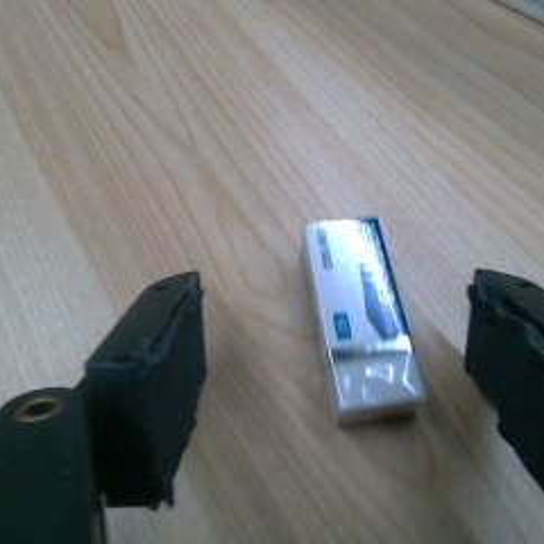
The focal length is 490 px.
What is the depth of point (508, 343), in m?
0.077
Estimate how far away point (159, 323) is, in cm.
7.4
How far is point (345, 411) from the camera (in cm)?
9.3
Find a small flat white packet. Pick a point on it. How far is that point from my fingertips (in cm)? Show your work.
Where the fingertips would meet: at (335, 300), depth ≈ 11.2 cm
Small flat white packet: at (359, 298), depth ≈ 10.2 cm
Forward = object depth - fingertip depth = 10.2 - 11.2 = -1.0 cm
Right of the fingertips ≈ 0.4 cm
Down from the fingertips ≈ -0.1 cm
Straight-line distance = √(forward² + right² + down²) = √((-1.0)² + 0.4² + (-0.1)²) = 1.1 cm
